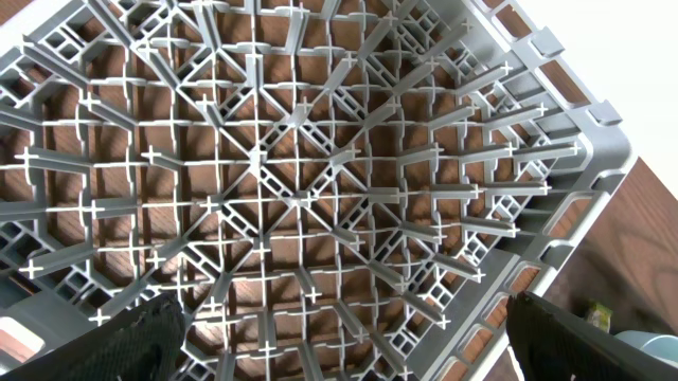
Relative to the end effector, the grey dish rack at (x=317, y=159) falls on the left.
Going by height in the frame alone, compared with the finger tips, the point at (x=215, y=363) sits lower.
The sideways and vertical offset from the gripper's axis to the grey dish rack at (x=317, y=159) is 0.026 m to the left and 0.056 m down.
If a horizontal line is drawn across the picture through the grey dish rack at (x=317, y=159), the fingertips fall below it.
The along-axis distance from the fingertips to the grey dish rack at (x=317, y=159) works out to 0.264 m.
